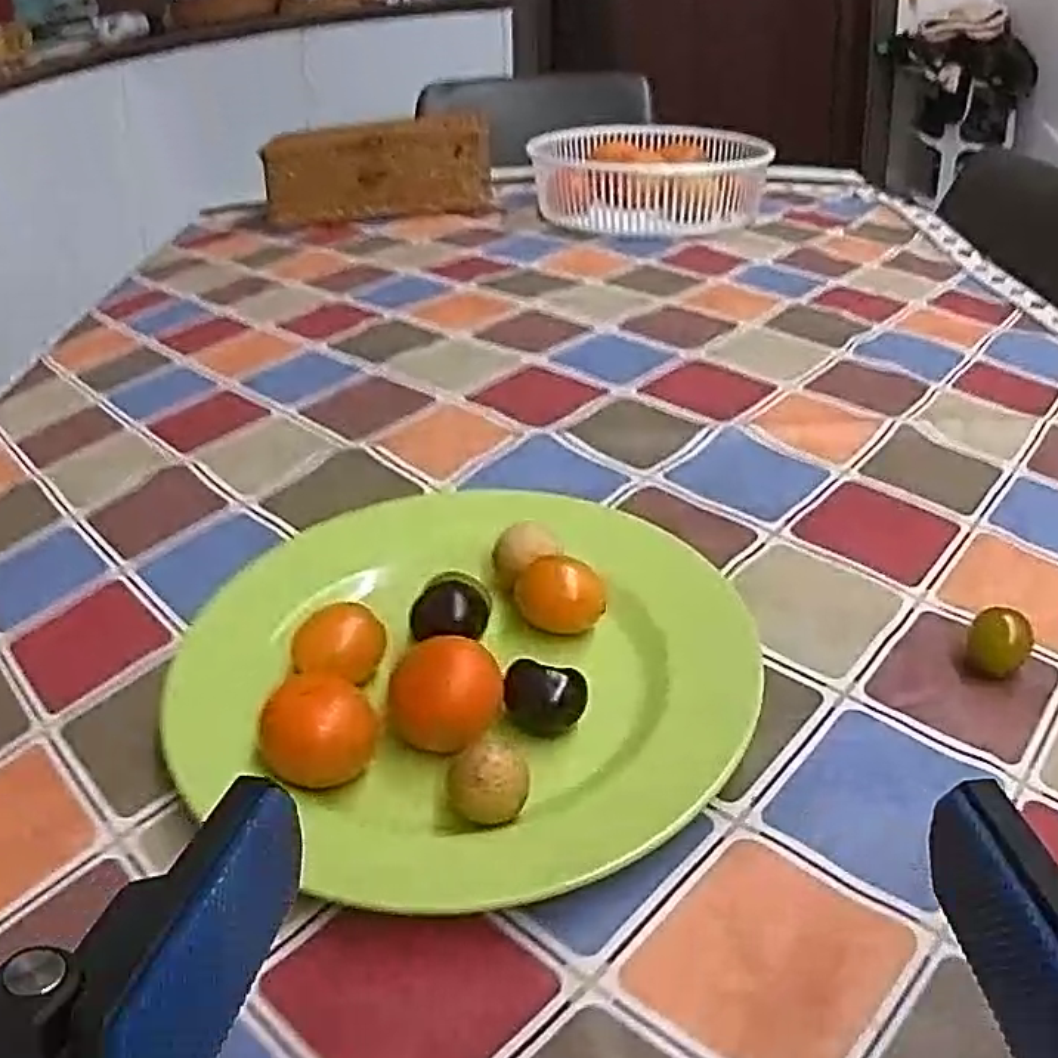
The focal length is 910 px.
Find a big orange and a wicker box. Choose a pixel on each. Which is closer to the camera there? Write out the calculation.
Big orange: pixel (448, 684), depth ≈ 29.1 cm
Wicker box: pixel (374, 170), depth ≈ 90.6 cm
Depths: 29.1 < 90.6
Closer to the camera: big orange
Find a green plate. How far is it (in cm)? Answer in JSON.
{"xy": [670, 664], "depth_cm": 33.3}
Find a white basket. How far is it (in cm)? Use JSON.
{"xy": [579, 191], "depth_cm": 83.4}
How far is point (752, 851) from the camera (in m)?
0.28
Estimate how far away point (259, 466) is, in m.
0.48
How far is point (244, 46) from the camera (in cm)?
164.8
